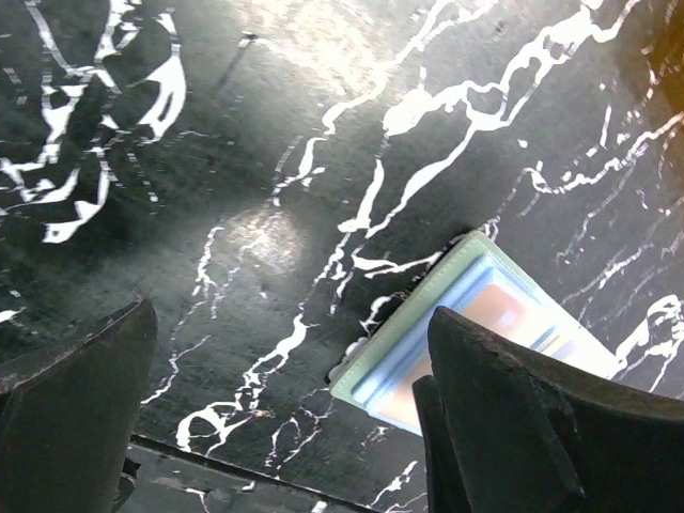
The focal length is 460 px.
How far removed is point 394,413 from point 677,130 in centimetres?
18.9

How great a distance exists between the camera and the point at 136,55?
0.14 metres

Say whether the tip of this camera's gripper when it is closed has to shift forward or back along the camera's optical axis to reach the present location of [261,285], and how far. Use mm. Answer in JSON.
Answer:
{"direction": "forward", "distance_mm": 43}

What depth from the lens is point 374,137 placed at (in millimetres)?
179

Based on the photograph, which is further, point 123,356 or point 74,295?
point 74,295

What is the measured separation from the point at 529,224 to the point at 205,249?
14.9cm

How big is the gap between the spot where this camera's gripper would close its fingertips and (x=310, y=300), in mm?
55

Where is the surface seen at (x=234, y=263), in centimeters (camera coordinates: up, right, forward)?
(-0.3, -4.3, 18.2)

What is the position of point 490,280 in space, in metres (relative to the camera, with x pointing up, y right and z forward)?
(-0.011, 0.067, 0.220)

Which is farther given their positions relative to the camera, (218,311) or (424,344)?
(424,344)

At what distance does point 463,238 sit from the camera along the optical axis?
216mm

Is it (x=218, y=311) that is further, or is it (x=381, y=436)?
(x=381, y=436)

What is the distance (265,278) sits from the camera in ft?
0.62

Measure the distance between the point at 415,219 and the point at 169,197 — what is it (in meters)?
0.10

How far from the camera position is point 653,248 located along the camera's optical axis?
0.862ft

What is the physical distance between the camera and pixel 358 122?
17.4 cm

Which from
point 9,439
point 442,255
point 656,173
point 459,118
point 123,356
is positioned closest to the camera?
point 9,439

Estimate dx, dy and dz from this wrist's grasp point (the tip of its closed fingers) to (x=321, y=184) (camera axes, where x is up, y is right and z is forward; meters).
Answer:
(0.047, 0.009, 0.032)

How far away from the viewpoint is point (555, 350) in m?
0.26

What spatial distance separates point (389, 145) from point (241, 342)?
0.10 metres

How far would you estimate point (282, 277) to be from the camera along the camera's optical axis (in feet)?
0.63

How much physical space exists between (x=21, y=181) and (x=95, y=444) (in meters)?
0.09

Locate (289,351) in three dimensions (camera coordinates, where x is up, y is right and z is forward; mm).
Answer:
(-44, -25, 212)

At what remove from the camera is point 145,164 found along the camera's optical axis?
6.06 inches

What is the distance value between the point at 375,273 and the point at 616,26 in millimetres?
136

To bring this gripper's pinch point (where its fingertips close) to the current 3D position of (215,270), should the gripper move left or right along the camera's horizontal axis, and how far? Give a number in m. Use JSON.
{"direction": "left", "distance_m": 0.033}

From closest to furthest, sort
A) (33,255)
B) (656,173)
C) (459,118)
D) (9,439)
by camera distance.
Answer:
(9,439) < (33,255) < (459,118) < (656,173)
